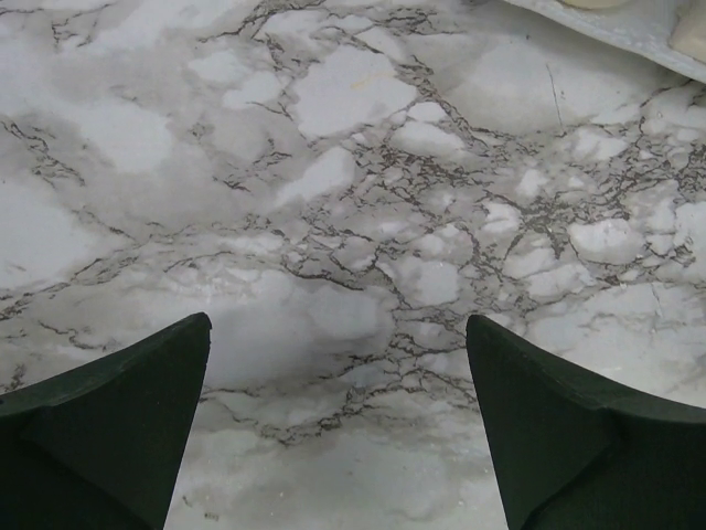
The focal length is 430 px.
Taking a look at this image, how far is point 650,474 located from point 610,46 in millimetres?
233

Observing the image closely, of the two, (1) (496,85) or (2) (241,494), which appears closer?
(2) (241,494)

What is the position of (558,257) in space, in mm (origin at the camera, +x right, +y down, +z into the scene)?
(99, -6, 211)

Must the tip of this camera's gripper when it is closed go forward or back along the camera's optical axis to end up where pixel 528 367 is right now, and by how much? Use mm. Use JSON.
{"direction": "back", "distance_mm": 52}

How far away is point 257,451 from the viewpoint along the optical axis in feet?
0.629

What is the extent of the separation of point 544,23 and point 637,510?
0.227 meters

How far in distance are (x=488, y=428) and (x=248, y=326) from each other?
11.2 centimetres

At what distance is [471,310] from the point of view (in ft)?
0.673

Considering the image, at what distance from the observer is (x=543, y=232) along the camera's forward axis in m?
0.211

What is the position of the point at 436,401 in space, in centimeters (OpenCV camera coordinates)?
(3.7, 6.1, 20.2)

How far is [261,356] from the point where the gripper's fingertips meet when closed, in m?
0.060

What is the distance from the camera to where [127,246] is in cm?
18.9

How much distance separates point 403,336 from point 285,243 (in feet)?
0.227

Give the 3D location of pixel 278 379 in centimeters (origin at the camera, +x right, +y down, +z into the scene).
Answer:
(-3.5, 4.9, 19.4)

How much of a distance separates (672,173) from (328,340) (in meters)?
0.195

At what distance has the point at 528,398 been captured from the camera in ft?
0.317

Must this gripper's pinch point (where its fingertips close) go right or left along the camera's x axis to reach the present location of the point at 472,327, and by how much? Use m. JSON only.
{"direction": "right", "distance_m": 0.045}

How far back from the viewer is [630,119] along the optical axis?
219 mm

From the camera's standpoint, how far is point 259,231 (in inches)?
7.71

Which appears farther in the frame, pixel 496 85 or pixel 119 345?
pixel 496 85

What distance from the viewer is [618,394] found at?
0.263 ft

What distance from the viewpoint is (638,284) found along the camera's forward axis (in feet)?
0.706

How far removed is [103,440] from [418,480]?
0.497 ft

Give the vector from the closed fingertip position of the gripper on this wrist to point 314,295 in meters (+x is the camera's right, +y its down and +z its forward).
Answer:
(-0.012, -0.007, 0.048)
